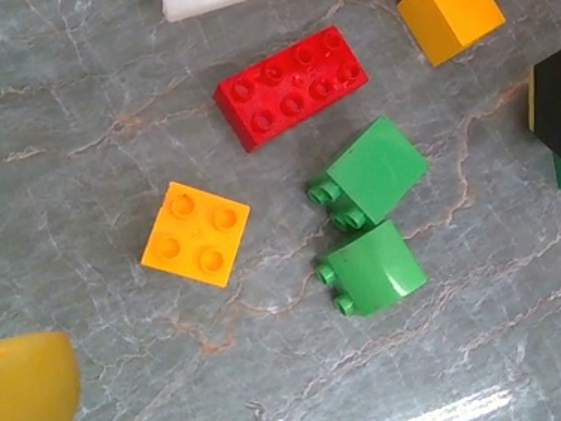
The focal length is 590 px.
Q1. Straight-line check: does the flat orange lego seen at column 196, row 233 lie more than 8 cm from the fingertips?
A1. yes

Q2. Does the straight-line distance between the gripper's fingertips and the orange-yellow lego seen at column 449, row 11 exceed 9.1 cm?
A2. yes

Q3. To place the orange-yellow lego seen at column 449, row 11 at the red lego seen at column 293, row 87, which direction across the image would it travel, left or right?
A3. left

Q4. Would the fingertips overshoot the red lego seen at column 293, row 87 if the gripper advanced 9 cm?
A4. no

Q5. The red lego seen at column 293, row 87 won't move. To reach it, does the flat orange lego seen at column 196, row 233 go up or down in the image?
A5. up

